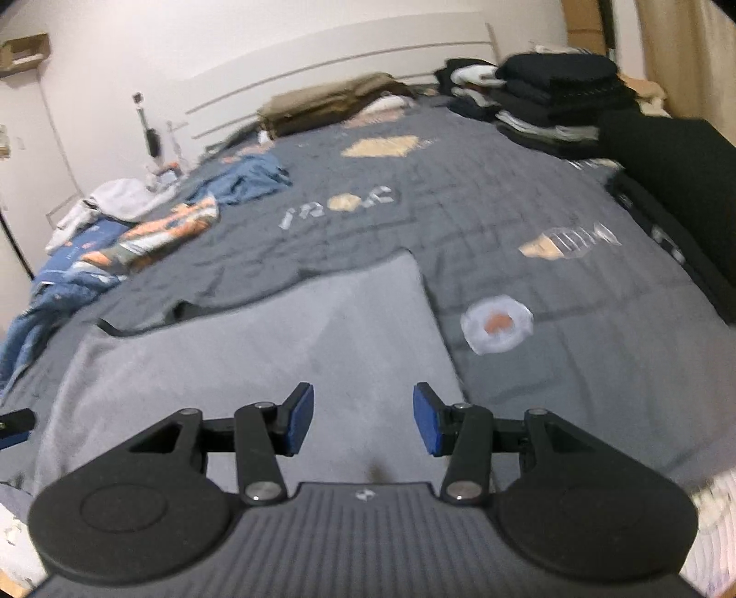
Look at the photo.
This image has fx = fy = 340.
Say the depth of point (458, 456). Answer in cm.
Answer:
6.9 centimeters.
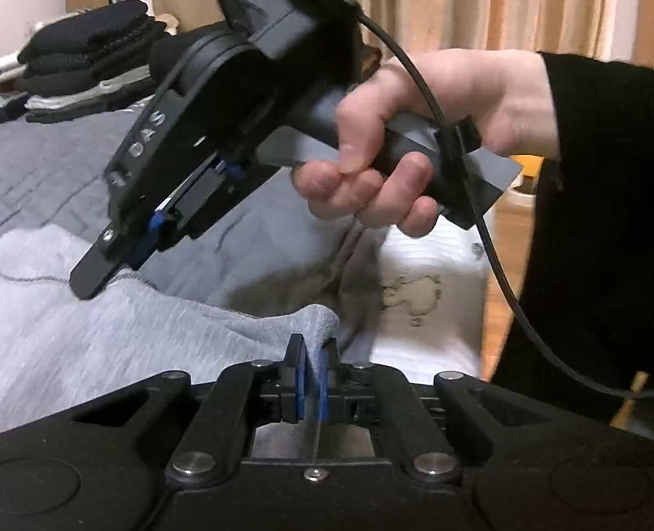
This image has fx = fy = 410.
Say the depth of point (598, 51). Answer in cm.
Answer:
105.5 centimeters.
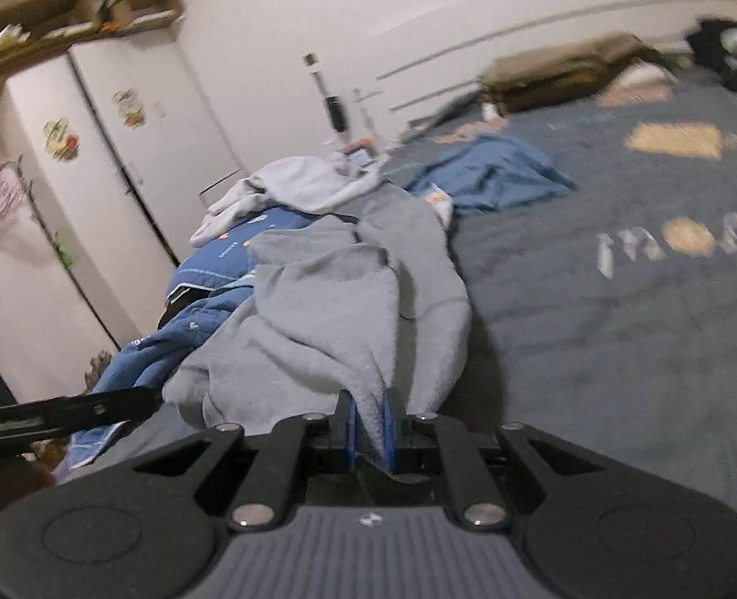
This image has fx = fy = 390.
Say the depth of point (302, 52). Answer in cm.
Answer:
174.4 centimeters.
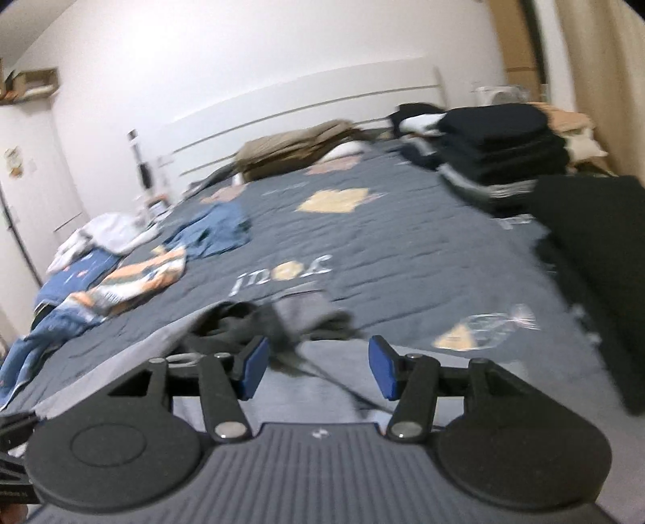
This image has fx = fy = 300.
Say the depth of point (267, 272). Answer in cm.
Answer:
59.5 centimeters.
